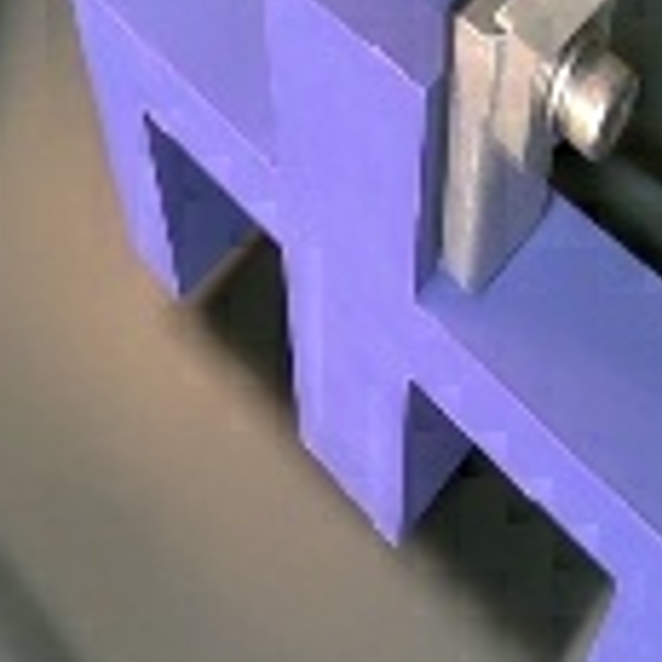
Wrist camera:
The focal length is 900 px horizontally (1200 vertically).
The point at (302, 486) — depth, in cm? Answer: Roughly 27.6 centimeters.
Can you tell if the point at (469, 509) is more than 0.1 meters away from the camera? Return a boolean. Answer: true
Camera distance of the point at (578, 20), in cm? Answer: It's 10.5 centimeters away.
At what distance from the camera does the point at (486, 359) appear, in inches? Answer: I'd estimate 5.3 inches.
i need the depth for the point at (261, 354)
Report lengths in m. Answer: 0.238 meters, roughly.
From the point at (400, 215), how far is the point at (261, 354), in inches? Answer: Looks like 4.4 inches.
